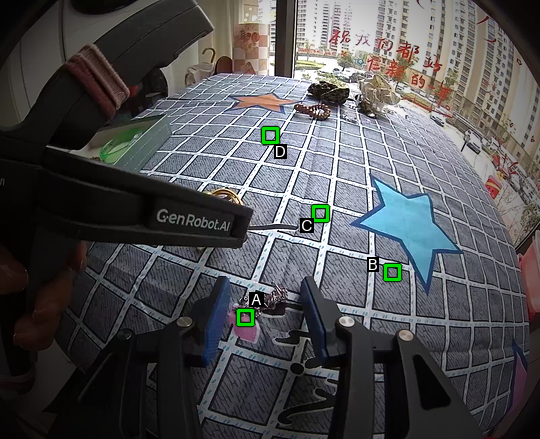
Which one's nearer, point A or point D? point A
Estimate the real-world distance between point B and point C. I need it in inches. 3.0 inches
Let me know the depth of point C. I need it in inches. 6.6 inches
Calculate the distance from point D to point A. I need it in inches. 8.9 inches
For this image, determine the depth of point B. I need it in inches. 5.3 inches
